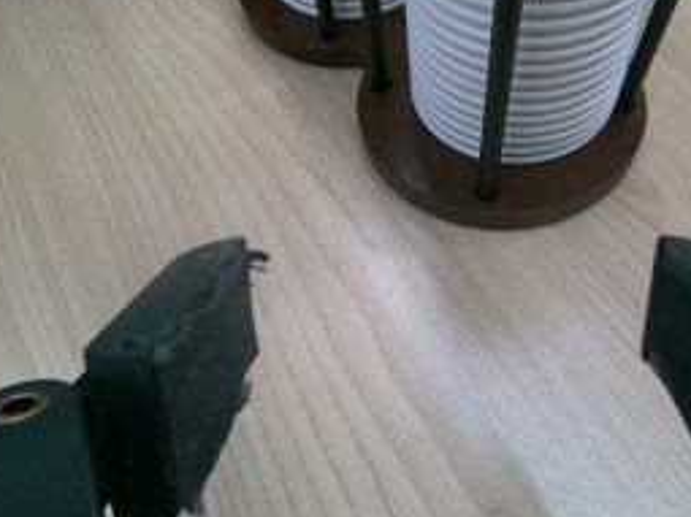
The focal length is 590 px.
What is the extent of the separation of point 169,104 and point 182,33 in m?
0.044

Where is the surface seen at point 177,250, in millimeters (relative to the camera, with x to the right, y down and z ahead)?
(-59, -3, 215)

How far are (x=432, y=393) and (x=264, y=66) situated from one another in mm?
159

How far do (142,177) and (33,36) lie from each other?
4.43 inches

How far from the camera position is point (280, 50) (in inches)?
10.00

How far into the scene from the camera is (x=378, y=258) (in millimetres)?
201

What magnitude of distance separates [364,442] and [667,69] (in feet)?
0.616

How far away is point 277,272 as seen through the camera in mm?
205

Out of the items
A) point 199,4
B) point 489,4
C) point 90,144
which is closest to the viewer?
point 489,4

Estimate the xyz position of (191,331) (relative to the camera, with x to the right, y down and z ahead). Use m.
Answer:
(-0.019, 0.009, 0.076)

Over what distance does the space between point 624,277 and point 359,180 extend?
99 mm

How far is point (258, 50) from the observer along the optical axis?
0.261m

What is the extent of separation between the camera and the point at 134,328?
0.240 ft

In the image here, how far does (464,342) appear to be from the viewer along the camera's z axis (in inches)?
7.17

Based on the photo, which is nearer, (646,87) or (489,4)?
(489,4)

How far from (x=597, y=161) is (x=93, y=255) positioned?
181 millimetres

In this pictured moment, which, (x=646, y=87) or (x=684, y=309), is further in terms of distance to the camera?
(x=646, y=87)

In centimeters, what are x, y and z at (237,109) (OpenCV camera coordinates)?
(-4.4, -6.1, 24.5)

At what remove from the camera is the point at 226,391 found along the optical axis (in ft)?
0.289

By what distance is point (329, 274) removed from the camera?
0.201 metres

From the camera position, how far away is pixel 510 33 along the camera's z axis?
130mm

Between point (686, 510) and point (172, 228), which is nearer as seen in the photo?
point (686, 510)

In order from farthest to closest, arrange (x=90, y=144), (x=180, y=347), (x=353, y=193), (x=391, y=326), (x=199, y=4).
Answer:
(x=199, y=4) → (x=90, y=144) → (x=353, y=193) → (x=391, y=326) → (x=180, y=347)
